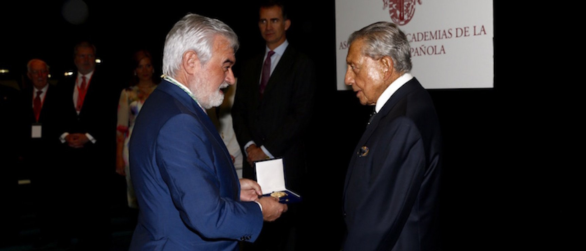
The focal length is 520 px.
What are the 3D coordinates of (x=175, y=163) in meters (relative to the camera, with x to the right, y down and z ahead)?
(-0.33, 0.11, 1.46)

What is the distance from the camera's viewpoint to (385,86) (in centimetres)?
185

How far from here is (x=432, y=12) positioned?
116 inches

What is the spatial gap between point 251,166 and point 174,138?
205 centimetres

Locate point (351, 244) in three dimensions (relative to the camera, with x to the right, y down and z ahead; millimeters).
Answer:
(187, 381, 1664)

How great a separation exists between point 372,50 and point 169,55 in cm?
69

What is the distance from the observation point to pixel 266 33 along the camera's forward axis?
3508 millimetres

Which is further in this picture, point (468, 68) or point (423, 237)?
point (468, 68)

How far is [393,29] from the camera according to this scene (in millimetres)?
1813

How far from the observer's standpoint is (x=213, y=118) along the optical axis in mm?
3834

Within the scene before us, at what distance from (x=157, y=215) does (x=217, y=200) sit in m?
0.22

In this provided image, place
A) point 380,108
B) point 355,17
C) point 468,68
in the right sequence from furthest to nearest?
point 355,17
point 468,68
point 380,108

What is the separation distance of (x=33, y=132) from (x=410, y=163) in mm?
3948

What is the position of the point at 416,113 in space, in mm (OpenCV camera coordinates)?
(395, -39, 1655)

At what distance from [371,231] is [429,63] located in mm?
1629

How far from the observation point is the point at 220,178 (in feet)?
5.17

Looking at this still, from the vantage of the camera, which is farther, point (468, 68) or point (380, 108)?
point (468, 68)

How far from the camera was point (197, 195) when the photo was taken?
145 centimetres

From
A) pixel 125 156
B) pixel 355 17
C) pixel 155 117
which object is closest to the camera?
pixel 155 117

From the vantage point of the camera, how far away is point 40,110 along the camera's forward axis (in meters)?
4.62

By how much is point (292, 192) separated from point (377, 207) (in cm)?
53

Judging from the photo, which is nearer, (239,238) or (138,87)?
(239,238)

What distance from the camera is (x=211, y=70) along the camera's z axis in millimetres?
1649
